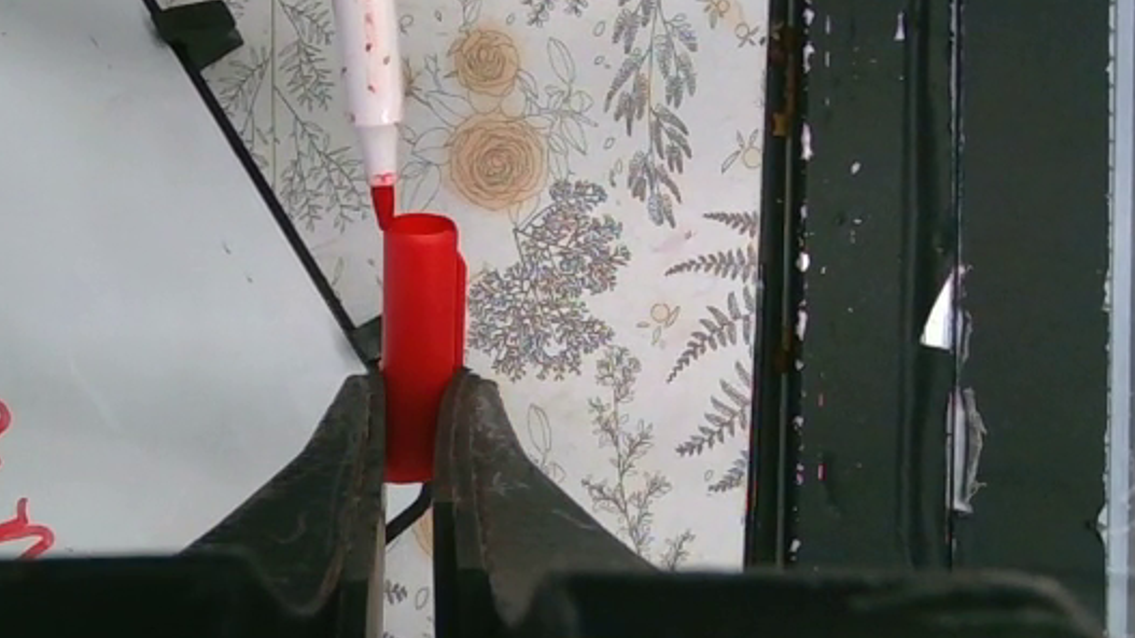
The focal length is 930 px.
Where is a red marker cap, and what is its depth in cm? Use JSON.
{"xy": [421, 307], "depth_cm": 13.6}
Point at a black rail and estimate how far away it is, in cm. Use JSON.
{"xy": [925, 188], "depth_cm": 37.2}
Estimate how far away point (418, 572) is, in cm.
37.7
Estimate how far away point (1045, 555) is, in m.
0.36
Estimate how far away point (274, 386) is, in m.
0.33
